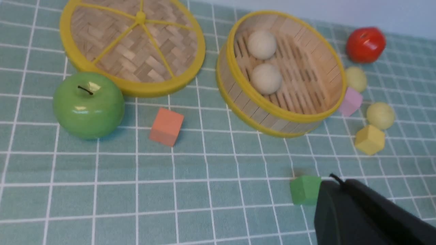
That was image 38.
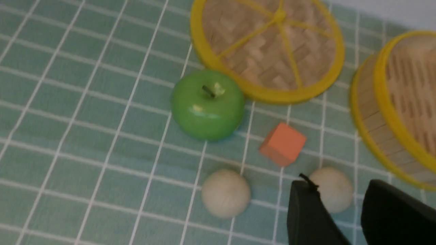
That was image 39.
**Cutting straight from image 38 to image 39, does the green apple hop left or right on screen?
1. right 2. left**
1. right

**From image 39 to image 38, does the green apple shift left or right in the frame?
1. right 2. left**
2. left

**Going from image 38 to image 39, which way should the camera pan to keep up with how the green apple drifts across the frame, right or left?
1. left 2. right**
2. right

